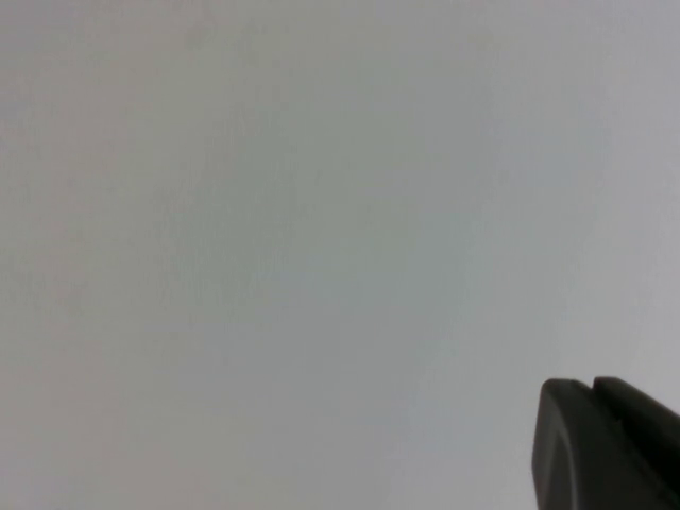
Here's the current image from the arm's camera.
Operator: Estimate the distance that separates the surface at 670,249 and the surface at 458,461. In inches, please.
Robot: 9.8 inches
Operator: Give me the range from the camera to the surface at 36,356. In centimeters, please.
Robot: 52.9 centimeters
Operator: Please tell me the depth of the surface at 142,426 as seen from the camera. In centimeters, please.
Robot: 54.7 centimeters
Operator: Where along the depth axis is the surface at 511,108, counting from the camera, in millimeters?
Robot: 495 millimeters
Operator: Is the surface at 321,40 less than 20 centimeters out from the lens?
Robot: no
